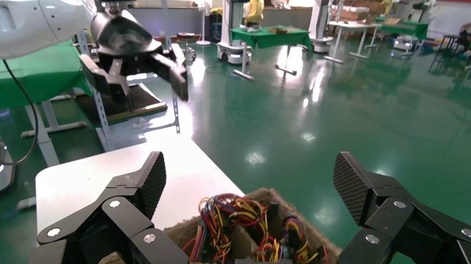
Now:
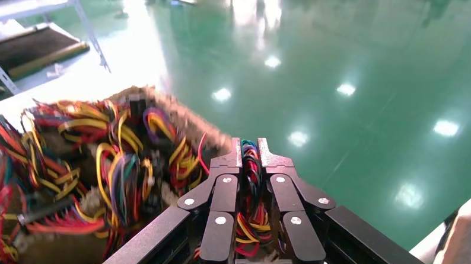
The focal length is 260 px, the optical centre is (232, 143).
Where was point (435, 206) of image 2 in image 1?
out of view
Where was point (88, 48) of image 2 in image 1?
[166, 108]
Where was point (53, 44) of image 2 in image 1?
[140, 100]
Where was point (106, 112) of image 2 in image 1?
[255, 209]
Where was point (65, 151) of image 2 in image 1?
[227, 228]
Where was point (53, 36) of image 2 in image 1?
[140, 94]
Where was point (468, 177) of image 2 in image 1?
out of view
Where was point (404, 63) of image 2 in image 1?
[444, 165]
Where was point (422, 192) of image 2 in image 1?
out of view
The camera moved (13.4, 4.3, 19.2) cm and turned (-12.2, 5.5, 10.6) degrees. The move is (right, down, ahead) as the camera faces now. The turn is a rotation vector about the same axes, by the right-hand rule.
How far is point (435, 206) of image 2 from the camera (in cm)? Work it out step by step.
Same point in image 1: out of view, so can't triangulate
Depth by eye: about 114.0 cm
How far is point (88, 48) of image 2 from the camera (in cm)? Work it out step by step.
Same point in image 1: (166, 108)
Lens distortion: small
Corrected for the turn = (166, 108) rotated by (12.2, -5.5, -10.6) degrees = (124, 64)
Disparity in x = 124 - 88 = 36 px
Pixels from centre = 124 - 232 = -108 px
Depth = (focal length * move right - pixels from centre * move ahead) / disparity = (260 * 13.4 - (-108) * 19.2) / 36 = (3484 - (-2073.6)) / 36 = 5557.6 / 36 = 154.4 cm
